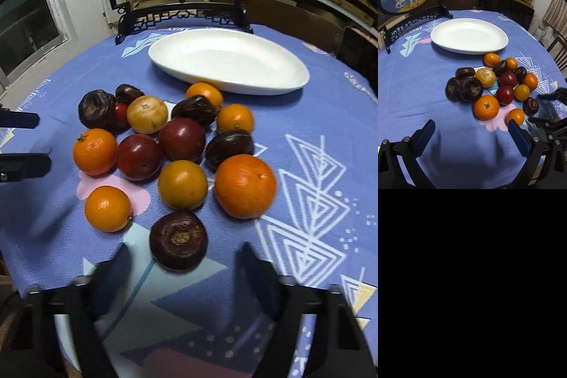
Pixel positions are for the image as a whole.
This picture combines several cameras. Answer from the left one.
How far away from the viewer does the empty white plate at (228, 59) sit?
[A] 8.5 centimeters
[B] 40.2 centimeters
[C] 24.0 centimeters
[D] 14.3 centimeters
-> [C]
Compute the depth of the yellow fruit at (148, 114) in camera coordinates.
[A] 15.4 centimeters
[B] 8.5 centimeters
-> [A]
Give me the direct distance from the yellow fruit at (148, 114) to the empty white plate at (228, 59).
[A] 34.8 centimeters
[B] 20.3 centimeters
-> [B]
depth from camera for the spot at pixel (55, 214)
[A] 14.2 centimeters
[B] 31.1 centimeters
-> [A]
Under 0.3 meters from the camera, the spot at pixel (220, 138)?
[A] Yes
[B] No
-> [A]
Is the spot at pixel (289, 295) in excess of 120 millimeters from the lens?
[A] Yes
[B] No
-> [B]
